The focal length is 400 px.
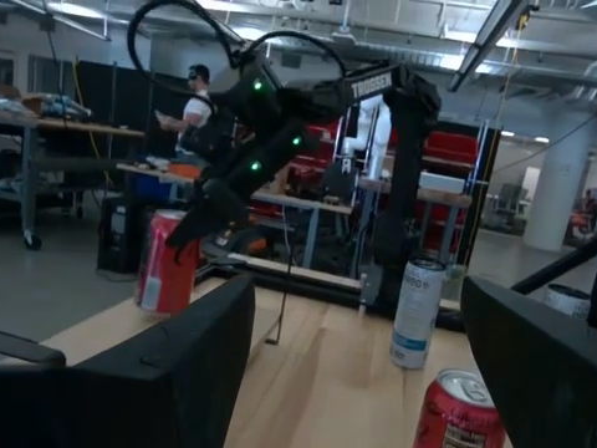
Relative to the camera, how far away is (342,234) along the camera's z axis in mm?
3362

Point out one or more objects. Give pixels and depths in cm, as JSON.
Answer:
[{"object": "can", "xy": [162, 260], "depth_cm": 49.0}]

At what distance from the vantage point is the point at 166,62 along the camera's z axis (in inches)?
196.95

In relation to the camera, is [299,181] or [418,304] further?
[299,181]

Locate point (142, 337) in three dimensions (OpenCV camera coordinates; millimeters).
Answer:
(-25, 19, 67)

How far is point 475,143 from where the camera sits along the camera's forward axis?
3746 mm

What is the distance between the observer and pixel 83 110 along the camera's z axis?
396.1cm

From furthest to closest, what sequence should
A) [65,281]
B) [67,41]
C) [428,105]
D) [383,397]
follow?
[67,41], [65,281], [428,105], [383,397]

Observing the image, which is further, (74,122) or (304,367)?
(74,122)

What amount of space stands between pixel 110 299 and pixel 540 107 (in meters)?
4.800

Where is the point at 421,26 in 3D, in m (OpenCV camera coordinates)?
(1.357, -2.175, 4.342)

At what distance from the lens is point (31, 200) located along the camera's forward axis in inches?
140.51

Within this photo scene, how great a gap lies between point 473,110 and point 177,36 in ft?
12.014

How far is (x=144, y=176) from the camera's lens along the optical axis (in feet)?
11.325

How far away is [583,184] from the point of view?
434.4 centimetres

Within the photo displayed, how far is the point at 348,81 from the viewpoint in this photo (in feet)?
1.748

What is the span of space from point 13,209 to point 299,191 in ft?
9.063

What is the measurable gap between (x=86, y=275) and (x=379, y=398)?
3.081 metres
